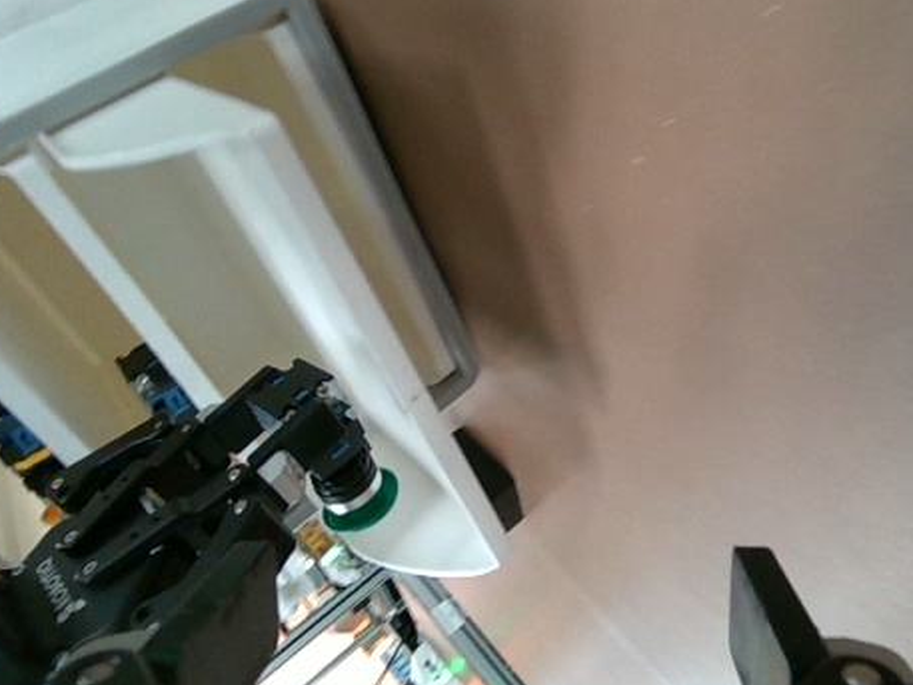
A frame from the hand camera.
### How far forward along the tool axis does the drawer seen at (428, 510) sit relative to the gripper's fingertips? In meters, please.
About 0.259 meters.

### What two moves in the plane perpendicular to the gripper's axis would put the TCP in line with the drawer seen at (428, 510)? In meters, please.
Move the gripper 0.058 meters left and 0.079 meters down.

